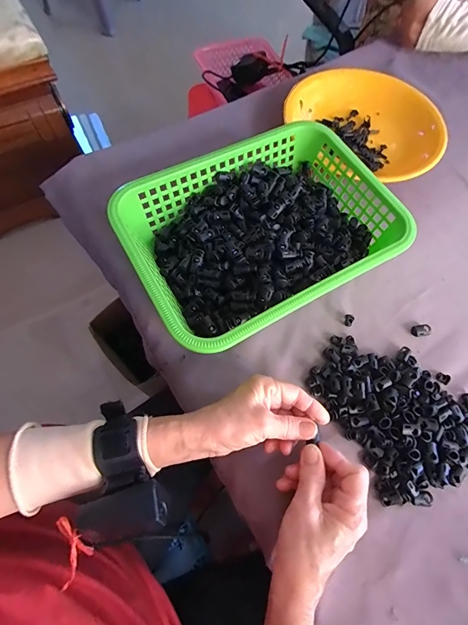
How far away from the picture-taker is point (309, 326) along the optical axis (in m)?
0.395

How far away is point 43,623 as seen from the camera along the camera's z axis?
0.802 feet

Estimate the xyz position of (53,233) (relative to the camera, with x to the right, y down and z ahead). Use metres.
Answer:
(-0.603, -0.265, 1.133)

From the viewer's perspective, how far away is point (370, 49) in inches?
23.75

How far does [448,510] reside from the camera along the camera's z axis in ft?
1.049

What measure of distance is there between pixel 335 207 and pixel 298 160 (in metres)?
0.093

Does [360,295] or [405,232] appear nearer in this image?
[405,232]

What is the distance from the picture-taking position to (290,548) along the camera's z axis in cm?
25.3

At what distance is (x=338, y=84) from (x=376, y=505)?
61.5 centimetres

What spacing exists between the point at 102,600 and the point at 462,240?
22.66 inches

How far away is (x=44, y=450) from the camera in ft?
0.884

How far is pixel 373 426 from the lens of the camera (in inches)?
13.37

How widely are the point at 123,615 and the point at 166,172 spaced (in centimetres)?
43.1

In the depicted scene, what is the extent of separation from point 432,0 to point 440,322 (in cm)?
54.6

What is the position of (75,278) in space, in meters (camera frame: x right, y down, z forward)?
(-0.610, -0.132, 1.303)

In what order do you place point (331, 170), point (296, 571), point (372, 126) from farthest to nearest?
point (372, 126) > point (331, 170) > point (296, 571)

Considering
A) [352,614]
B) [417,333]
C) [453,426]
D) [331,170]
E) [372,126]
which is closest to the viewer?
[352,614]

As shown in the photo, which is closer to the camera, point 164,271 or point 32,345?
point 164,271

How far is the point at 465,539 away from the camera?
31.2 centimetres

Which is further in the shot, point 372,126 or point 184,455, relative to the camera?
point 372,126

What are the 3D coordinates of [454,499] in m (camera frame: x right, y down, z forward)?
(0.223, 0.189, 0.323)

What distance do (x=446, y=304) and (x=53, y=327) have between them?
1.364 m

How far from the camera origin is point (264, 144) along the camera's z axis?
41.8 centimetres
